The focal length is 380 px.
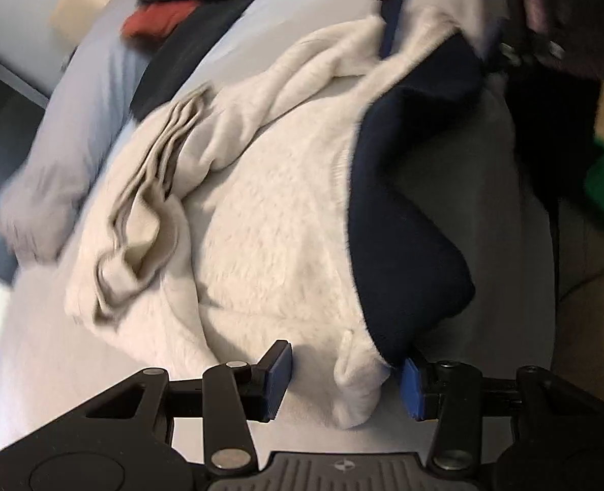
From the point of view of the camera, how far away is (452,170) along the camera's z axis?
0.172 m

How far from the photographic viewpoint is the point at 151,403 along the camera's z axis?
0.077 metres

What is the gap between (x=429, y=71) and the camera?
0.161 metres

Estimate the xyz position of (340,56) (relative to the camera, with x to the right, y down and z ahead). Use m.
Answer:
(0.026, -0.142, 0.259)

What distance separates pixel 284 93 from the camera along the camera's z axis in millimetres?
278

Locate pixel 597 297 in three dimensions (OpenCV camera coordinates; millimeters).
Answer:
(588, 103, 585)

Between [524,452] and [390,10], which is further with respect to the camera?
[390,10]

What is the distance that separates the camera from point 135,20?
70.7 centimetres

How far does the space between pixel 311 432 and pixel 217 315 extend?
0.299ft

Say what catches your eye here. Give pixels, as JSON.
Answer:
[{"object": "navy band", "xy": [393, 234]}]

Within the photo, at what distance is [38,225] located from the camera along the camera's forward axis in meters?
0.703

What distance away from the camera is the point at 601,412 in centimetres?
5.8

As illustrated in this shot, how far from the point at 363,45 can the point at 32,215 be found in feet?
2.826

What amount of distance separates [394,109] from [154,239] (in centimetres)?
19.9

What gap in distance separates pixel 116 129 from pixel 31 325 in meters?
0.470

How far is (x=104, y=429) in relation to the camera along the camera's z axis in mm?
63

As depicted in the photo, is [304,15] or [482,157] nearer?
[482,157]

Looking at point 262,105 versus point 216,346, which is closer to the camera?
point 216,346
